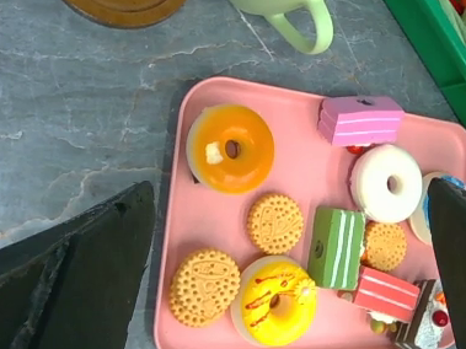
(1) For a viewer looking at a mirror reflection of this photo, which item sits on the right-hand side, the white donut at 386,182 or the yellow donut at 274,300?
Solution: the yellow donut
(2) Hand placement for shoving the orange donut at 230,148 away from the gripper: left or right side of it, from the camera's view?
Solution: right
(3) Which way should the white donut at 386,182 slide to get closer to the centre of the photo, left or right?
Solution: left
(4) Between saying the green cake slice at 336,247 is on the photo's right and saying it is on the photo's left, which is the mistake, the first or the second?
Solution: the second
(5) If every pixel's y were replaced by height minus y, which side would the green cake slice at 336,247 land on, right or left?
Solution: right
